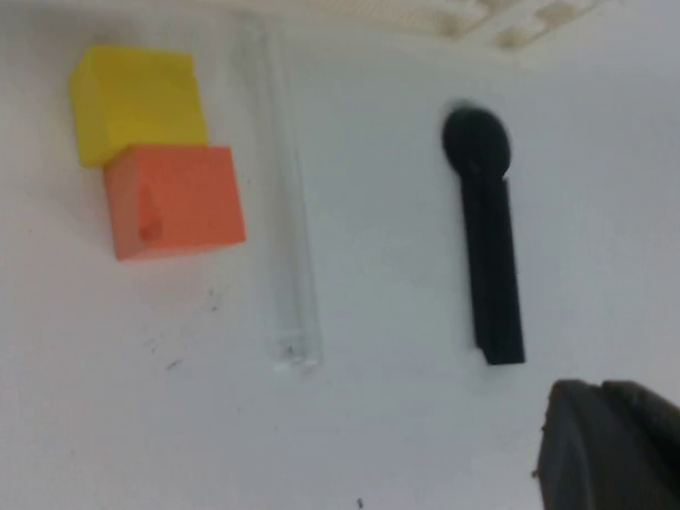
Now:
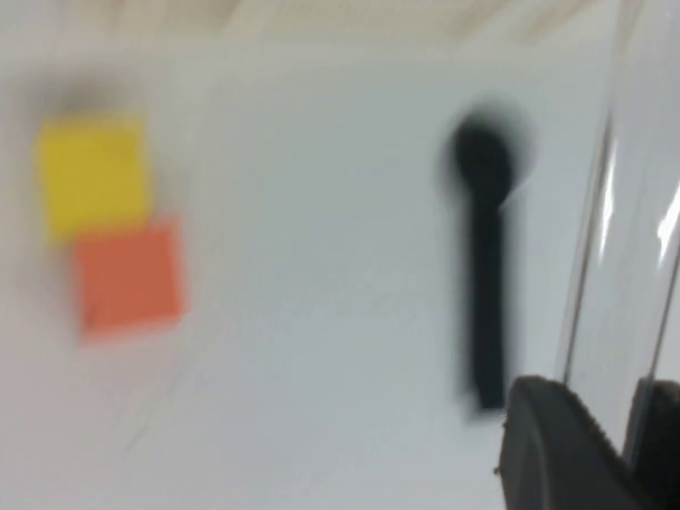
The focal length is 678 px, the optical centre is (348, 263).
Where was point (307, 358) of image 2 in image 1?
[403, 178]
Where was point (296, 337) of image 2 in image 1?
[396, 153]
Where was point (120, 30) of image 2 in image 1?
out of view
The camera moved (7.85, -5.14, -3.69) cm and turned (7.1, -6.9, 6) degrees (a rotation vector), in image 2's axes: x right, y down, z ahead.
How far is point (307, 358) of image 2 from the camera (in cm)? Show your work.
In image 1: (403, 178)
Lens distortion: small
With the camera's turn undone = (403, 178) rotated by (-7.1, 6.9, -6) degrees = (481, 252)
Disparity in x = 481 - 307 = 174 px
Pixels from centre = 481 - 348 = 133 px
Depth = (focal length * move right - pixels from centre * move ahead) / disparity = (678 * 7.85 - 133 * (-3.69)) / 174 = (5322.3 - (-490.77)) / 174 = 5813.07 / 174 = 33.4 cm
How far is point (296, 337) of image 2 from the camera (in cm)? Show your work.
In image 1: (396, 153)
Lens distortion: small
With the camera's turn undone = (396, 153) rotated by (-7.1, 6.9, -6) degrees = (470, 228)
Disparity in x = 470 - 296 = 174 px
Pixels from centre = 470 - 348 = 122 px
Depth = (focal length * move right - pixels from centre * move ahead) / disparity = (678 * 7.85 - 122 * (-3.69)) / 174 = (5322.3 - (-450.18)) / 174 = 5772.48 / 174 = 33.2 cm
